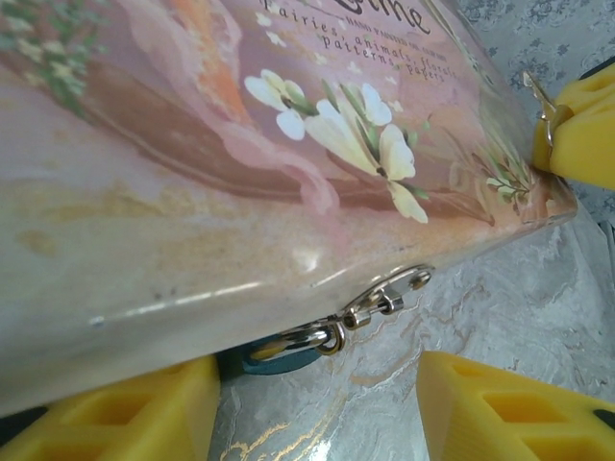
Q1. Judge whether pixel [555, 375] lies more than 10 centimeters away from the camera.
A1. yes

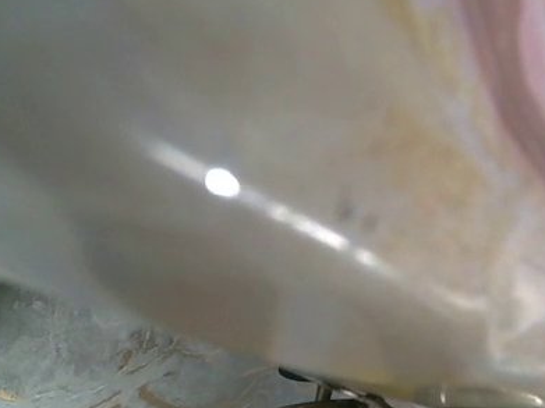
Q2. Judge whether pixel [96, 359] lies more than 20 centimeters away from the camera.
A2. no

